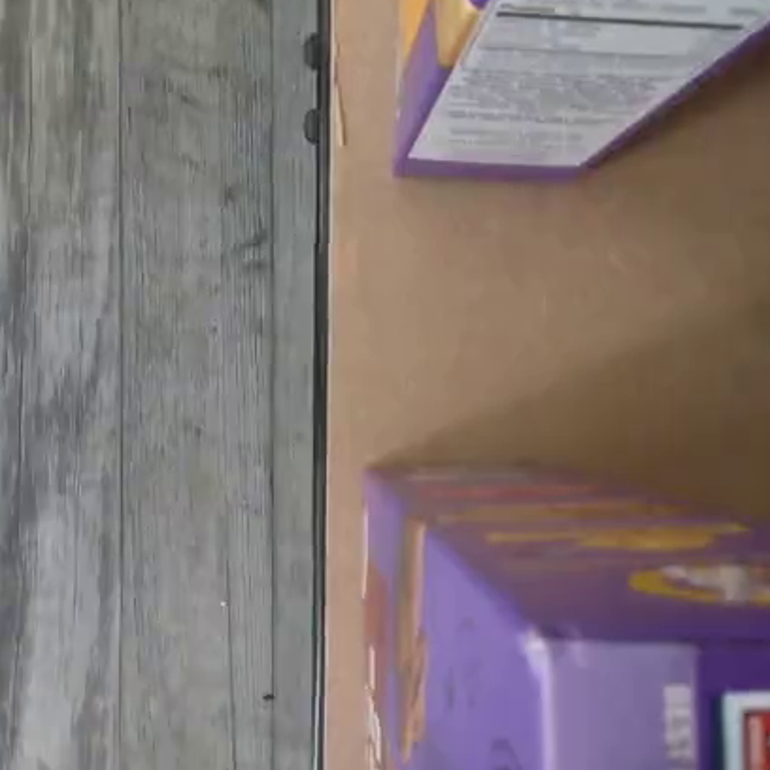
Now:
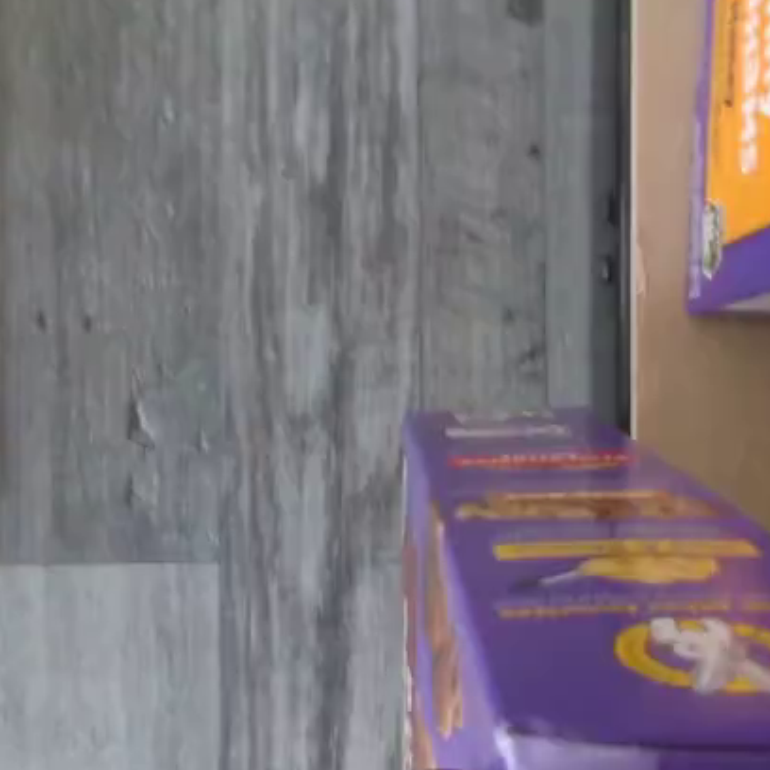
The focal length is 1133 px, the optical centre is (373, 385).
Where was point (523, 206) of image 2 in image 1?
[246, 63]
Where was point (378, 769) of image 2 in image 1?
[62, 733]
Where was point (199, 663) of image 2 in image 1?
out of view
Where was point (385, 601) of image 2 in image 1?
[75, 534]
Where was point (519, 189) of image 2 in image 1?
[242, 42]
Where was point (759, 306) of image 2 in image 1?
[450, 151]
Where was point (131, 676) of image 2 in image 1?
out of view
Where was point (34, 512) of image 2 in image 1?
out of view
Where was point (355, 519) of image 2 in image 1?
[38, 437]
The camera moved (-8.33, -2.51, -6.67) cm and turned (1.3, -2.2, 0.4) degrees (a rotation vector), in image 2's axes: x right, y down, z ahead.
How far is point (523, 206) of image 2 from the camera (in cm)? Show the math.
In image 1: (246, 63)
Lens distortion: small
With the camera's turn undone = (246, 63) rotated by (-1.3, 2.2, -0.4) degrees = (288, 92)
Shift in x = 288 - 523 = -235 px
Pixels from centre = 288 - 373 = -85 px
Depth = (focal length * move right - pixels from centre * move ahead) / shift = (1133 * (-8.33) - (-85) * (-6.67)) / (-235) = (-9437.89 - 566.95) / (-235) = -10004.84 / (-235) = 42.6 cm
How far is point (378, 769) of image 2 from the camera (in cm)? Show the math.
In image 1: (62, 733)
Lens distortion: small
With the camera's turn undone = (62, 733) rotated by (-1.3, 2.2, -0.4) degrees = (109, 760)
Shift in x = 109 - 378 = -269 px
Pixels from centre = 109 - 373 = -264 px
Depth = (focal length * move right - pixels from centre * move ahead) / shift = (1133 * (-8.33) - (-264) * (-6.67)) / (-269) = (-9437.89 - 1760.88) / (-269) = -11198.77 / (-269) = 41.6 cm
